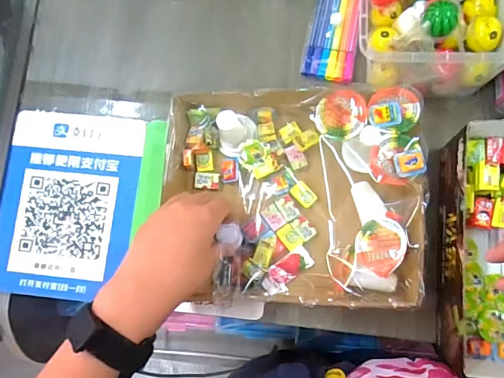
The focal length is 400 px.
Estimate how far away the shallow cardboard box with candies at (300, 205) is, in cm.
38.9
